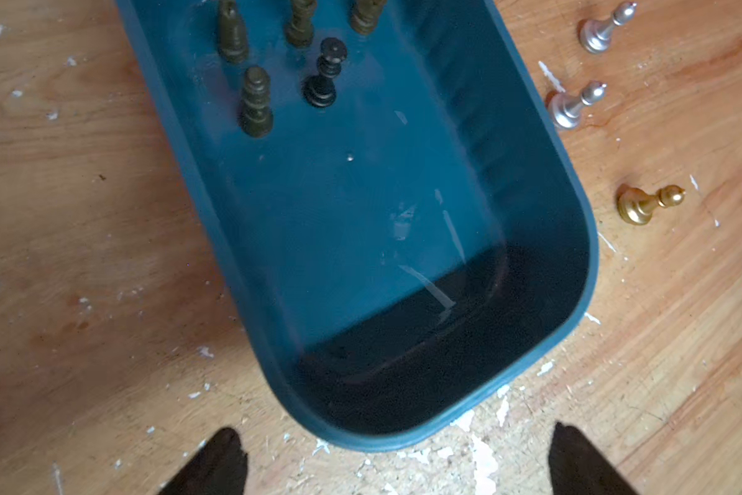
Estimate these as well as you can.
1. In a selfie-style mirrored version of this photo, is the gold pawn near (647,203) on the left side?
yes
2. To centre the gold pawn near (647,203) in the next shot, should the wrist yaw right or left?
right
